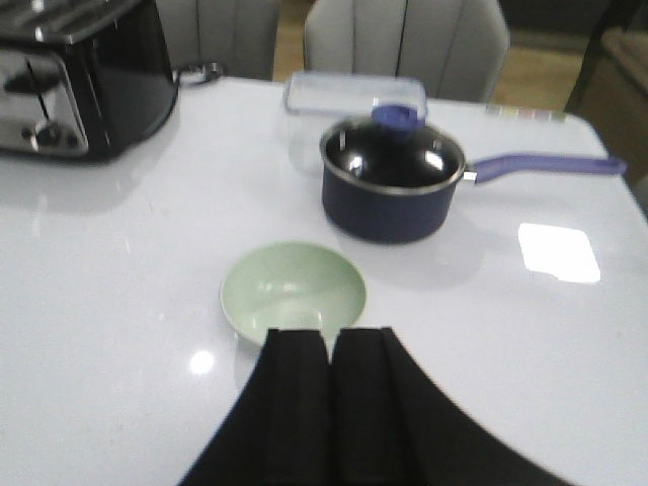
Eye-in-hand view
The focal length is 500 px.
Prompt: Could you check which is nearer to the camera, the spot at 341,188 or the spot at 286,374?
Response: The spot at 286,374

Prompt: does the spot at 184,122 exceed 49 centimetres in distance from the camera
Response: Yes

Prompt: Is the spot at 535,374 further back in the scene than the spot at 250,34?
Response: No

Prompt: Find the distance between the spot at 184,122 and the spot at 370,362. [centimeters] Roughly is fine. Don't use digits.
Response: Seventy-four centimetres

Prompt: I want to know how far the spot at 370,362 is from the camera. [centimeters] Roughly is fine. Don't use digits.
Response: Ten centimetres

Prompt: The spot at 69,395 is how far from the camera? [centimeters] Roughly is fine. Don't use digits.
Response: Forty-three centimetres

